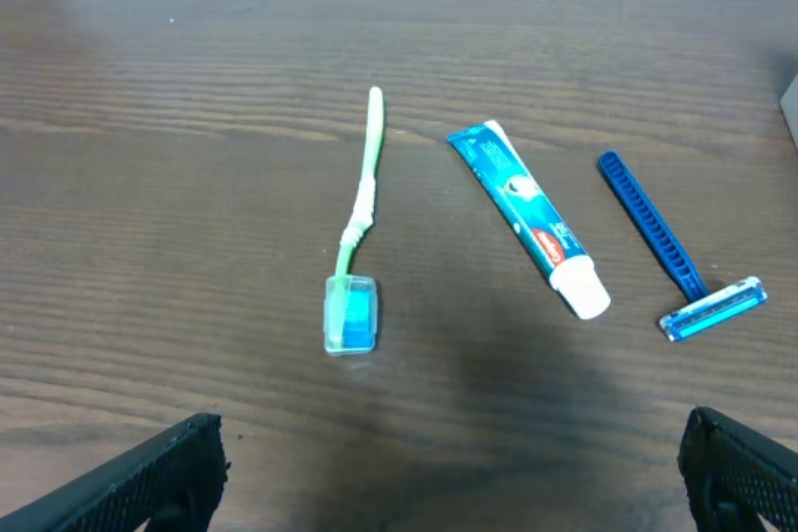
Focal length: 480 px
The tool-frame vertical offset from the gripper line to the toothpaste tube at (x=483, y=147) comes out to 1.4 centimeters up.
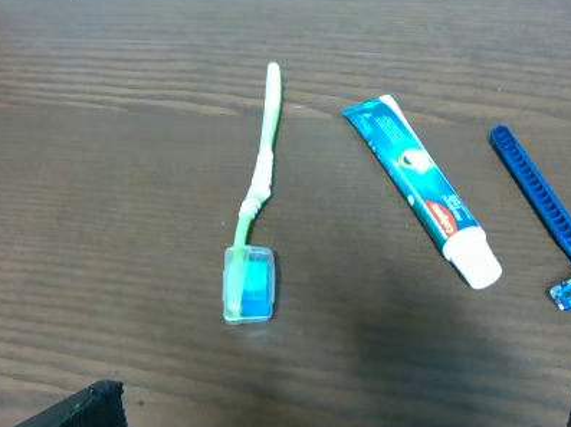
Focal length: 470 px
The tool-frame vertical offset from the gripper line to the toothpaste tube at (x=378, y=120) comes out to 1.5 centimeters up.
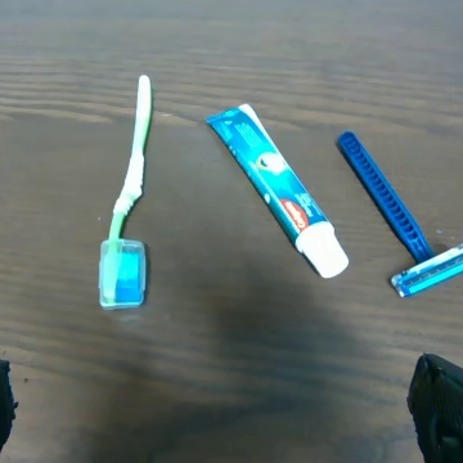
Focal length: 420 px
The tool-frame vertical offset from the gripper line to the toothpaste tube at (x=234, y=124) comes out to 1.6 centimeters up.
